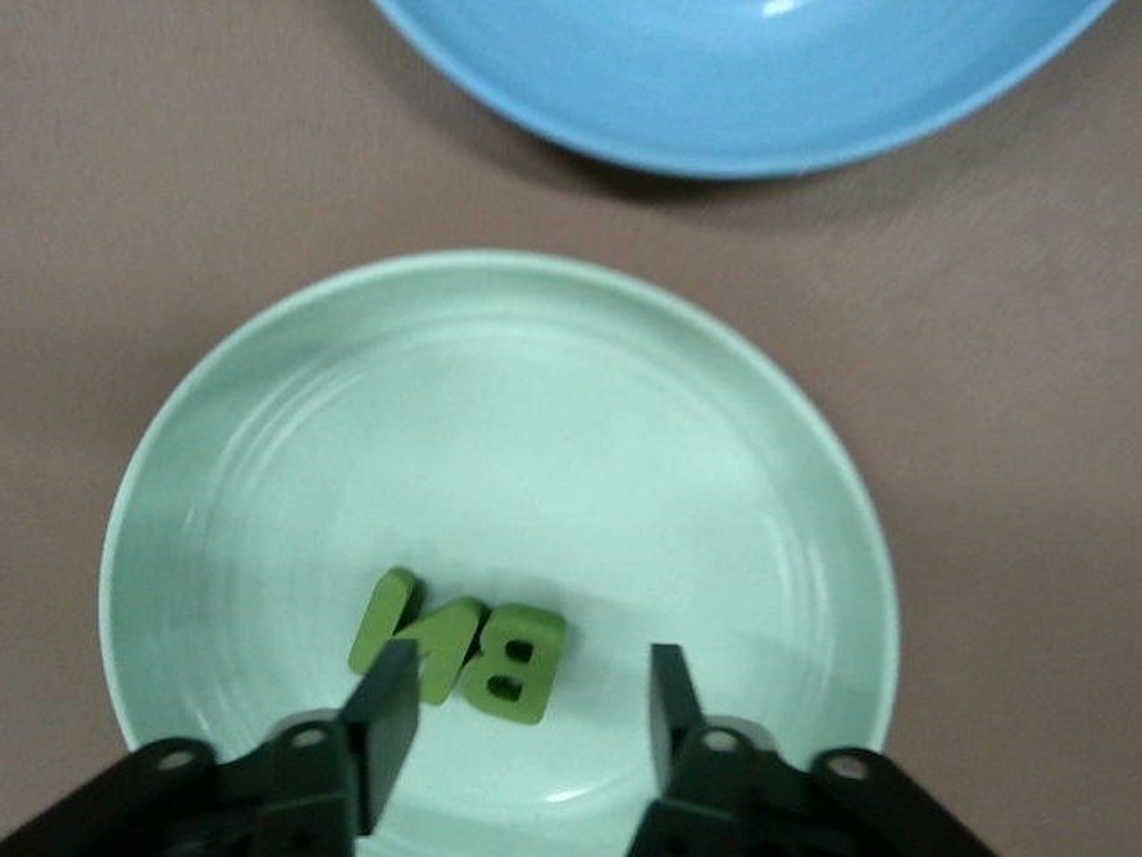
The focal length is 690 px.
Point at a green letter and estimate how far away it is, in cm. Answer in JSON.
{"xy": [509, 679], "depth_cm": 18.3}
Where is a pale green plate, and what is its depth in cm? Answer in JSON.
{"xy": [518, 427], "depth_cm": 17.7}
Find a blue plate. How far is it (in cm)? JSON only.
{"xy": [680, 88], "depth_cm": 15.8}
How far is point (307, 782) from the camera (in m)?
0.101
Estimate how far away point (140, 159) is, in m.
0.173
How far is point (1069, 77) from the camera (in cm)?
15.8
